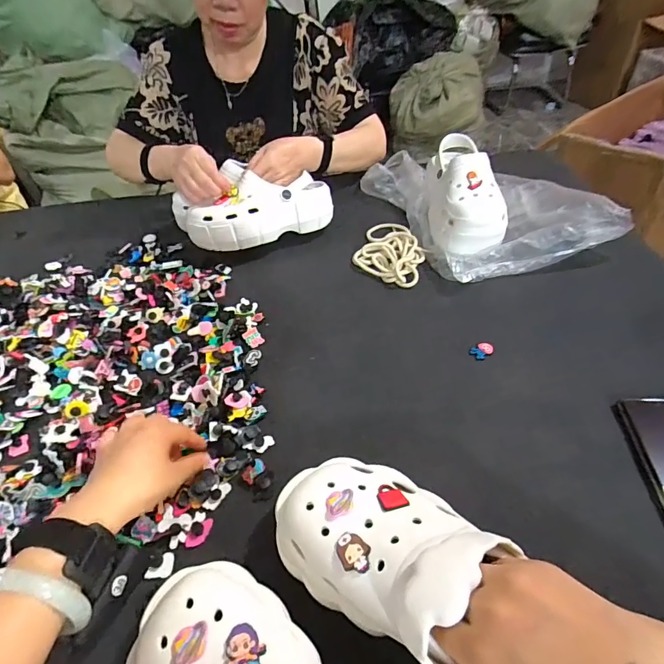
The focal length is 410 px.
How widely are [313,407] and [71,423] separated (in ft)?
0.949

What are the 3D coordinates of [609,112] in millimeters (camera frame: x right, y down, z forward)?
(1049, -829, 1560)

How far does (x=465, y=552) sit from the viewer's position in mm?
262

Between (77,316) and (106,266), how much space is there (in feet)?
0.474

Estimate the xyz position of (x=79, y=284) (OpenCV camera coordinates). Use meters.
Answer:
(-0.417, -0.079, 0.681)

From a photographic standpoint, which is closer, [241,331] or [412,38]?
[241,331]

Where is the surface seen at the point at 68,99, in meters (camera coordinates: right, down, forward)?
(-1.200, -1.058, 1.876)

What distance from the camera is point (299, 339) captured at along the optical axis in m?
0.570

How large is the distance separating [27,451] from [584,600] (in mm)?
561

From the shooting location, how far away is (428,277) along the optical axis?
623 millimetres

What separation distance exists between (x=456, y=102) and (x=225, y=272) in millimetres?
1926

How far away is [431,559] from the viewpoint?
258 millimetres

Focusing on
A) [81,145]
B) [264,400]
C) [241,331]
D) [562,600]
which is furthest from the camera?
[81,145]

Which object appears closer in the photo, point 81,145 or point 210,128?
point 210,128

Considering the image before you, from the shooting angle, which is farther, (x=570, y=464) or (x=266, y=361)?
(x=266, y=361)

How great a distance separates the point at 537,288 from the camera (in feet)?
1.997

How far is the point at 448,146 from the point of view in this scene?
72.4cm

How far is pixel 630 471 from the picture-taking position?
0.398m

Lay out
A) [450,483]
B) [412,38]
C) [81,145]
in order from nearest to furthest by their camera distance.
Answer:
[450,483] < [81,145] < [412,38]

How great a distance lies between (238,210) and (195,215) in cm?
7.2

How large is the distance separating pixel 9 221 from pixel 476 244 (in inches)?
37.03

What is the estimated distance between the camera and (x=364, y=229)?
0.736m

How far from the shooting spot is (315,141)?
0.735 m
